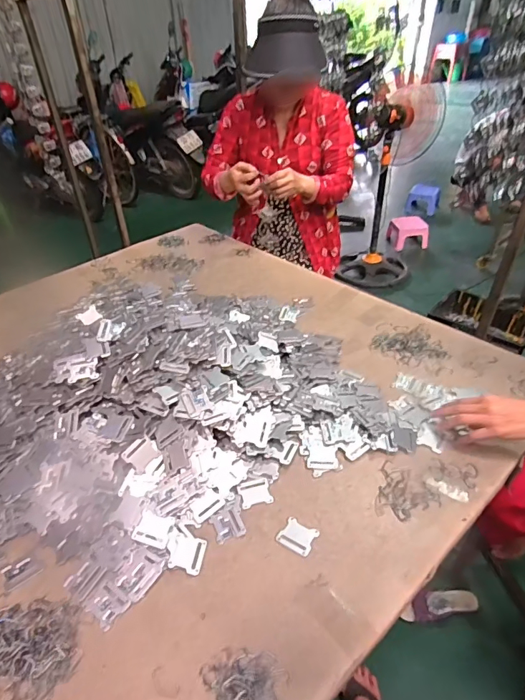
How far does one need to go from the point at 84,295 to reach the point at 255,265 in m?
0.489

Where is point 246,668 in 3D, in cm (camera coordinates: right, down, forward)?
(-1.8, 35.7, 47.0)

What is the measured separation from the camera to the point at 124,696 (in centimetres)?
45.5

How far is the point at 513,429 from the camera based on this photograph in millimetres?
647

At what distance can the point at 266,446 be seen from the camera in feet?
2.316

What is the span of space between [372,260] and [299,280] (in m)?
1.788

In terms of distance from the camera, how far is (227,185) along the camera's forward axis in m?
1.383

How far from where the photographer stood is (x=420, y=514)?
62.5 cm

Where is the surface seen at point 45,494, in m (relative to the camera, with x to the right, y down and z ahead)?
(-0.319, 0.213, 0.622)

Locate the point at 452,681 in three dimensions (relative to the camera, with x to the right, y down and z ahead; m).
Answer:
(0.464, 0.812, 1.043)

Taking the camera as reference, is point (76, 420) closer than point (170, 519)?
No

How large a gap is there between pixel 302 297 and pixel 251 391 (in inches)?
18.38

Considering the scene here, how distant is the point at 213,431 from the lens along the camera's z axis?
0.722 m

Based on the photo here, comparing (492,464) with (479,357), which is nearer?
(492,464)

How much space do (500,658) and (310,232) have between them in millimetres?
1345

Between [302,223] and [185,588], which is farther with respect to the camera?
[302,223]

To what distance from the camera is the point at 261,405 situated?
2.445 feet

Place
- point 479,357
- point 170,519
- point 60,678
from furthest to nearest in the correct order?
point 479,357 > point 170,519 > point 60,678

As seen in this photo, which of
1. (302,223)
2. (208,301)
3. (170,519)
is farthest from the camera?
(302,223)

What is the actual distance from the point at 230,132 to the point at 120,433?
112.6 cm

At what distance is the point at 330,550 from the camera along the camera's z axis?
585mm

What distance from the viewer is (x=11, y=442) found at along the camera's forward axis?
0.687m

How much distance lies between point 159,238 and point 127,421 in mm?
919
